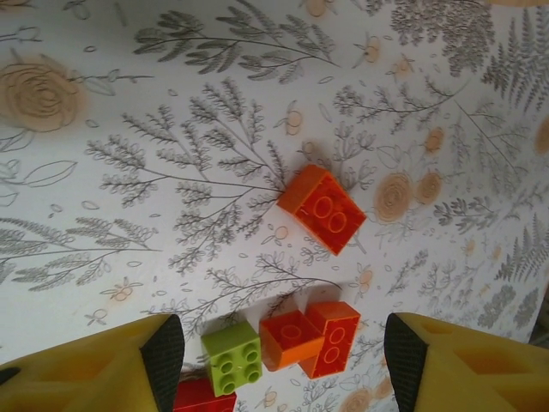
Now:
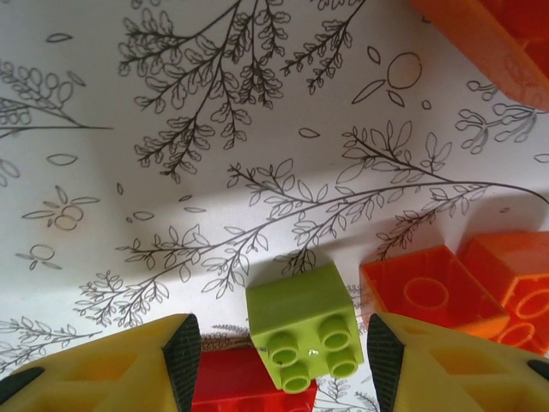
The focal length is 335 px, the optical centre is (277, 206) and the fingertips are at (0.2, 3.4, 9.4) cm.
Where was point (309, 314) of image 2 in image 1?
[239, 343]
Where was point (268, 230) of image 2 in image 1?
[218, 301]
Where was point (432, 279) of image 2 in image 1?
[293, 325]
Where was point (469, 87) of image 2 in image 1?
[304, 239]
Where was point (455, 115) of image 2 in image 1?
[300, 249]
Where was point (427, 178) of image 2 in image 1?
[290, 276]
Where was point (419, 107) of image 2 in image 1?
[286, 246]
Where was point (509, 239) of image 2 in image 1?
[325, 305]
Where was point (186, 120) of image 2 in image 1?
[194, 248]
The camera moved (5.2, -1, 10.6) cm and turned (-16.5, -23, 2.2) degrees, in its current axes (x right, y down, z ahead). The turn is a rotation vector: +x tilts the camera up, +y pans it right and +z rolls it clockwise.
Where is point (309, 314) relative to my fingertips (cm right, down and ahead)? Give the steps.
In image 1: (239, 343)
Lens distortion: small
Without the rotation = (239, 343) rotated by (16.5, 23, -2.2) degrees = (379, 240)
Parallax in y = 240 − 314 = -74 px
Pixels from centre = 240 − 206 = 34 px
Depth = (focal length × move down − pixels from centre × move ahead) / parallax = (335 × (-1) − 34 × 10.6) / (-74) = (-335 − 360.4) / (-74) = -695.4 / (-74) = 9.4 cm
Right of the camera = (x − centre x) × depth / focal length = (309 − 277) × 9.4 / 335 = 0.9 cm
Down from the camera = (y − centre y) × depth / focal length = (314 − 206) × 9.4 / 335 = 3.0 cm
From the fingertips = (right, down, depth) − fingertips = (0.9, 3.0, 9.4) − (0.2, 3.4, 9.4) = (0.7, -0.4, 0.0) cm
Between the fingers? yes
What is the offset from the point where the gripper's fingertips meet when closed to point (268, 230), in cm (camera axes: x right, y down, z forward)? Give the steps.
In image 1: (218, 301)
Lens distortion: small
Without the rotation = (218, 301) rotated by (16.5, 23, -2.2) degrees = (357, 201)
Parallax in x = 357 − 268 = 89 px
Pixels from centre = 357 − 277 = 80 px
Depth = (focal length × move right − pixels from centre × move ahead) / parallax = (335 × 5.2 − 80 × 10.6) / 89 = (1742 − 848) / 89 = 894 / 89 = 10.0 cm
Right of the camera = (x − centre x) × depth / focal length = (268 − 277) × 10.0 / 335 = -0.3 cm
Down from the camera = (y − centre y) × depth / focal length = (230 − 206) × 10.0 / 335 = 0.7 cm
From the fingertips = (right, down, depth) − fingertips = (-0.3, 0.7, 10.0) − (0.2, 3.4, 9.4) = (-0.5, -2.7, 0.6) cm
Between the fingers? no
